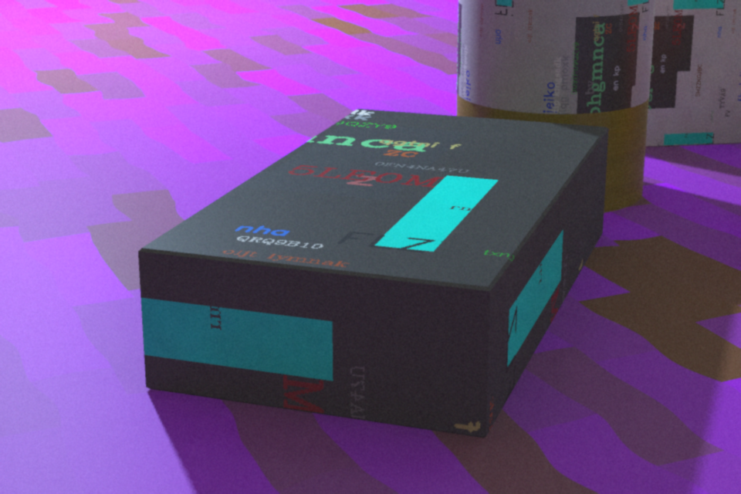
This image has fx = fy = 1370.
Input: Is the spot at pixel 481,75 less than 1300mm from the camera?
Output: yes
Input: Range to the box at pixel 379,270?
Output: 344mm
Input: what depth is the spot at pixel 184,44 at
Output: 877mm
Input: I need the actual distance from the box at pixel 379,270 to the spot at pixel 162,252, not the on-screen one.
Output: 59mm
